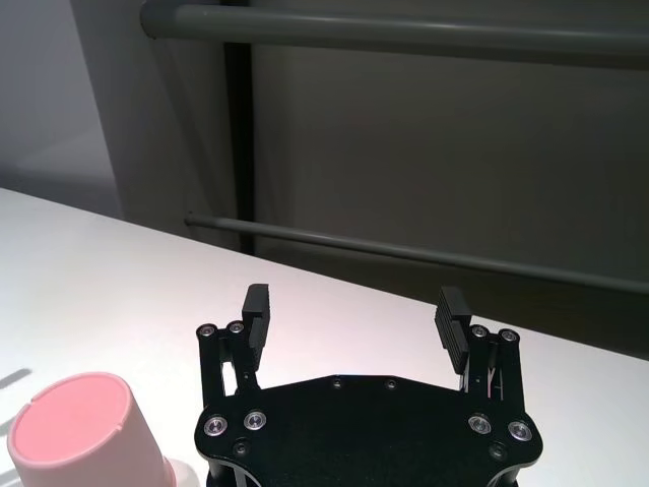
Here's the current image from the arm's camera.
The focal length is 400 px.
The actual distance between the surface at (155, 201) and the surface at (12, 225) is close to 21 centimetres.
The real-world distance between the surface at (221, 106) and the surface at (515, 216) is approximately 65 centimetres.
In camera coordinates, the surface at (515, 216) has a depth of 80 centimetres.
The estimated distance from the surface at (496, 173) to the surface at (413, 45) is 35 centimetres.
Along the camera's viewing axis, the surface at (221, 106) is 85 centimetres out.
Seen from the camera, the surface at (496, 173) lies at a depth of 77 centimetres.
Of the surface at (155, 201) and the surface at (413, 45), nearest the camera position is the surface at (413, 45).
